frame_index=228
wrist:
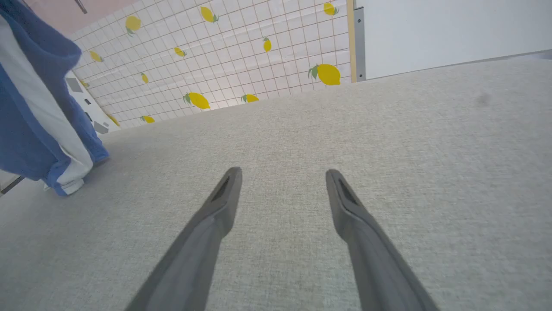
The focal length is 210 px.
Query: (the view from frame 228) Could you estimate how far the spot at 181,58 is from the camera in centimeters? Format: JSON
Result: {"value_cm": 85.2}
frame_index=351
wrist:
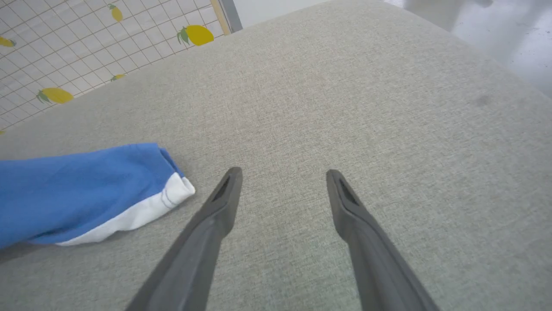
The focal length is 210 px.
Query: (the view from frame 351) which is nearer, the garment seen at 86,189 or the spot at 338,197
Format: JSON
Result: {"value": "spot at 338,197"}
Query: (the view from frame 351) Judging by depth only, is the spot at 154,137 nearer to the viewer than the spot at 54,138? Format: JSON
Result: {"value": true}
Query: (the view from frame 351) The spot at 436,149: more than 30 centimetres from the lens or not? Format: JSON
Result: {"value": false}
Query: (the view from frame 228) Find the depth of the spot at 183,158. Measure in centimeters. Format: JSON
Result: {"value_cm": 28.0}
